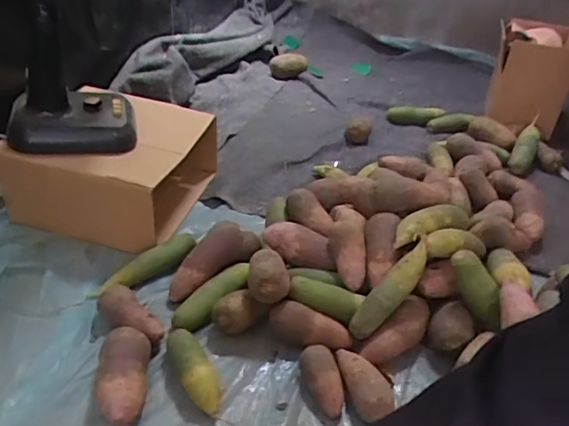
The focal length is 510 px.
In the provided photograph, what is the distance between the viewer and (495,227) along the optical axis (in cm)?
102.9

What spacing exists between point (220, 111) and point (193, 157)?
485 millimetres

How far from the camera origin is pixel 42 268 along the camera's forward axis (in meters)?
1.012

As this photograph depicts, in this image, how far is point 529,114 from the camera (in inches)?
66.44

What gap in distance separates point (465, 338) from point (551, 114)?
120.6 cm

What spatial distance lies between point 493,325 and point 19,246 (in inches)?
36.69

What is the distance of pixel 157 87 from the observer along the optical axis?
1.496 m

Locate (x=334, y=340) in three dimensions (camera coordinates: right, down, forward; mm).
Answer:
(87, 221, 881)

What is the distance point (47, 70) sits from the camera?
39.87 inches

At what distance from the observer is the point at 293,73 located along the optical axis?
201.5 centimetres

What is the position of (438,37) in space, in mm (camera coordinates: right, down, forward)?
(705, -802, 2334)

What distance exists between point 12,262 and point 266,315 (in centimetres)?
52.9

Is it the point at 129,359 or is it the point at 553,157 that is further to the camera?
the point at 553,157

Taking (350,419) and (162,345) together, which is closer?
(350,419)

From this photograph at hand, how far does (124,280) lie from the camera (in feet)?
3.160

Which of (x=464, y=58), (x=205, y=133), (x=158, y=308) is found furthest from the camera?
(x=464, y=58)

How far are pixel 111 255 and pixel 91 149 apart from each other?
0.225 m

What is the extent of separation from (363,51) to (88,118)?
1.737m

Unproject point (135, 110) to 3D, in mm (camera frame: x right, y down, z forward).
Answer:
(-375, -260, 1284)

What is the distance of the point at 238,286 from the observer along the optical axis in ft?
3.200

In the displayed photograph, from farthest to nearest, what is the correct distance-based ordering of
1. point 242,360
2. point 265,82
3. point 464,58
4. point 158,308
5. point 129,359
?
point 464,58 > point 265,82 > point 158,308 > point 242,360 > point 129,359

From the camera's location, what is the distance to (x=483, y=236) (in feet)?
3.332
